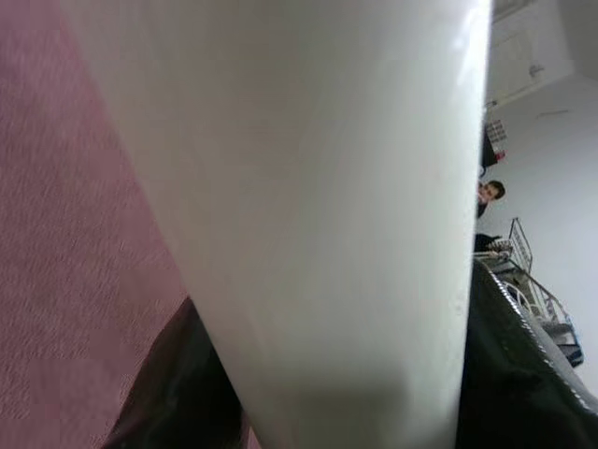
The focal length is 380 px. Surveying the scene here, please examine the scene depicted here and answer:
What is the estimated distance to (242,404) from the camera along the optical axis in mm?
65

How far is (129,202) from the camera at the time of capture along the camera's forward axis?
0.21 metres

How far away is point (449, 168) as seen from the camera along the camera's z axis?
5.4cm

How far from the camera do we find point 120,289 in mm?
189

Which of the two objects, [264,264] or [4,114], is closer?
[264,264]

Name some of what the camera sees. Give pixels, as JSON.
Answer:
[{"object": "person", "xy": [489, 191]}]

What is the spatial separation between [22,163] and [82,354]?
0.09 meters

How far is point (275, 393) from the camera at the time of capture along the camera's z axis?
2.31 inches

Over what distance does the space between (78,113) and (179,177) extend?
0.630 feet

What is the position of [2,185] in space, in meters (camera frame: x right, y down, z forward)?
(-0.128, -0.016, 0.161)

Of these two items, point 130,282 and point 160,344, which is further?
point 130,282

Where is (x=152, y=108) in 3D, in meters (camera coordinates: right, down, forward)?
(-0.019, -0.015, 0.049)

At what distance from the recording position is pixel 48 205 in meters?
0.17

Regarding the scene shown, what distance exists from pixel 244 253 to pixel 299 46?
0.03m

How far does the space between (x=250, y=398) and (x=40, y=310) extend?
0.451 feet

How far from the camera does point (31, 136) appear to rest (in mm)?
178

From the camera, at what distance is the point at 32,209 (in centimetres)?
16.7

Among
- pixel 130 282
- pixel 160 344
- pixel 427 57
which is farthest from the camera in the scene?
pixel 130 282
